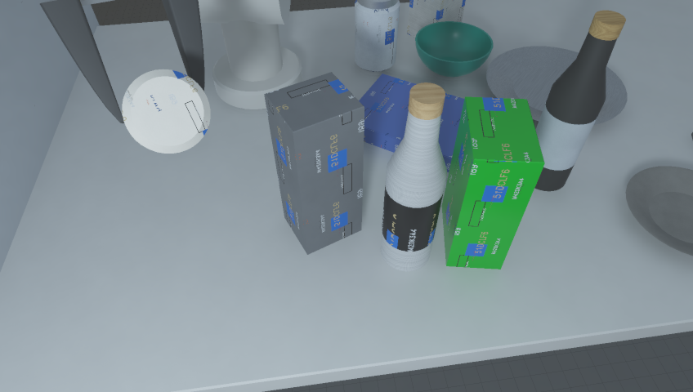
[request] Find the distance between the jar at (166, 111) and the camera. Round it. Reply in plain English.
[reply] About 0.37 m from the camera.
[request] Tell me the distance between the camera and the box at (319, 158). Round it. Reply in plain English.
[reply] The camera is 0.48 m from the box at (319, 158).
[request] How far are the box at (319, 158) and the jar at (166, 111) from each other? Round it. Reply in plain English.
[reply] I get 0.16 m.
